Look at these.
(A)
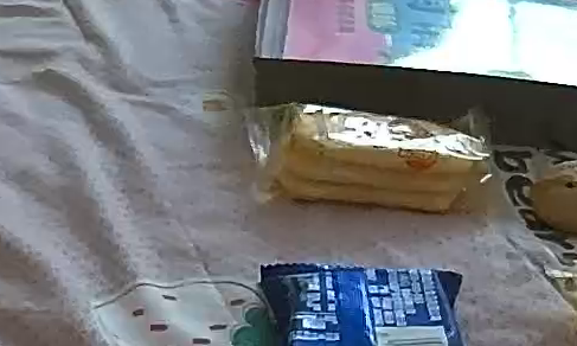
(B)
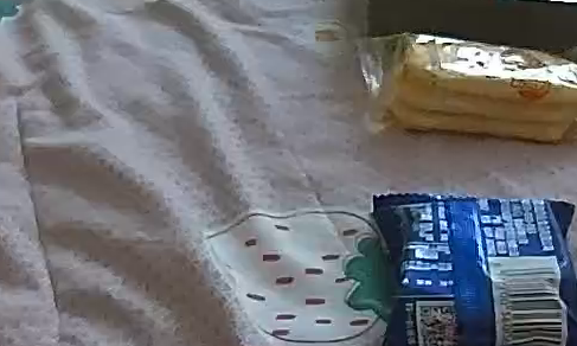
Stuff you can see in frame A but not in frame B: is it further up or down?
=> up
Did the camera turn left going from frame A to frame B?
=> yes
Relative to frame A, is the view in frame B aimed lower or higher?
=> lower
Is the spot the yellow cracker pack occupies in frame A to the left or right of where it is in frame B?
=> left
